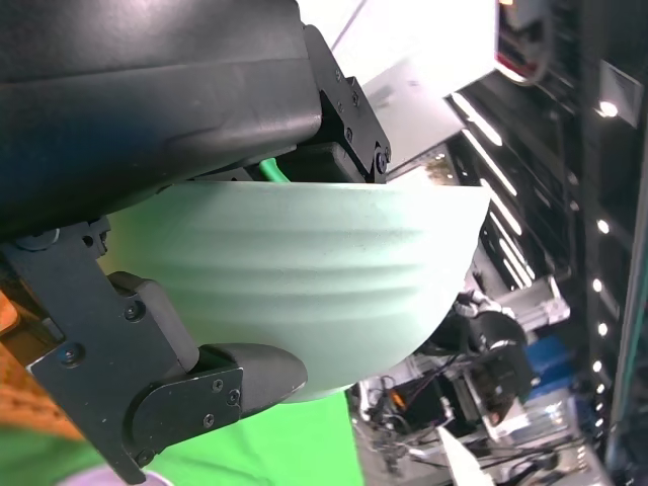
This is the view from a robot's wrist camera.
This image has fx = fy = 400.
How far away from the viewer does the point at (x=584, y=156) sit?
14.1 feet
Looking at this photo, is the point at (x=155, y=263) or the point at (x=142, y=380) farther from where the picture was taken?
the point at (x=155, y=263)
Taking 0.2 feet as the threshold, is the bowl at (x=305, y=273) beyond it from the camera?
yes
i need the depth for the point at (x=592, y=39)
11.4 feet
From where this photo was taken, how far away is the point at (x=476, y=342)?
6.1 feet
Camera-to-point at (x=537, y=54) range?
13.9 feet
Can you tell how far the point at (x=520, y=184) is from the camera?
18.1 feet
Could you tell me how far apart the bowl at (x=305, y=273) and the point at (x=520, y=184) really are?
20.0 feet
